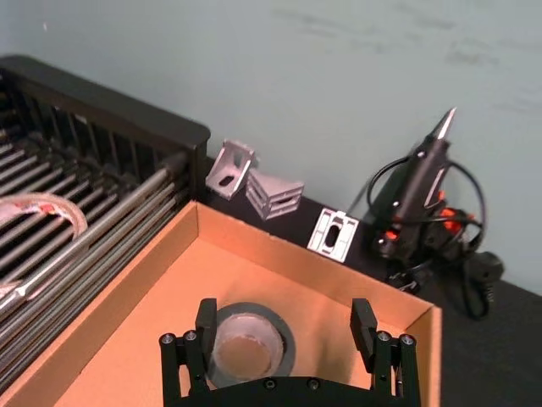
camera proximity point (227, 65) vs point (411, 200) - Point (411, 200)
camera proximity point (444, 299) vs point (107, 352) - Point (107, 352)
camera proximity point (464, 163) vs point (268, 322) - Point (268, 322)
